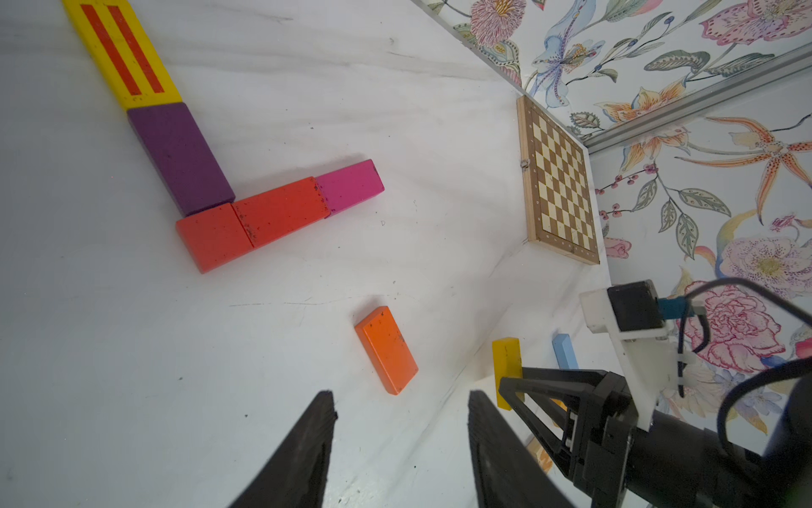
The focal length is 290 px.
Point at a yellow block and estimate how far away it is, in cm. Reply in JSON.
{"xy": [105, 22], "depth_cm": 15.4}
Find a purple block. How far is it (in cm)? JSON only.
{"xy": [165, 125], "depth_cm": 16.2}
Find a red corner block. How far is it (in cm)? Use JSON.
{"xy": [212, 233], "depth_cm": 16.6}
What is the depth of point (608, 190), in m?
0.718
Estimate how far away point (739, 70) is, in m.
0.541
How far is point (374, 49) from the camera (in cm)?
29.7
